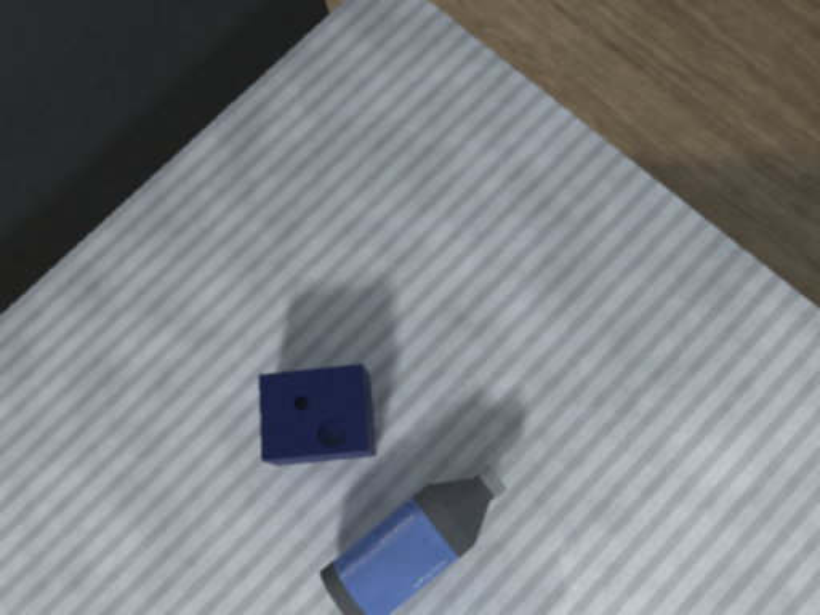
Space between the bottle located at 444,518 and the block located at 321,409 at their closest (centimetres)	5.5
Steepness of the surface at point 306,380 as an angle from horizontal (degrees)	0
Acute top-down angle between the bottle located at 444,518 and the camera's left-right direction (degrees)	38
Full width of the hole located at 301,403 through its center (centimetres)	1.4
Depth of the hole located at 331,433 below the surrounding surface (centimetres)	0.7
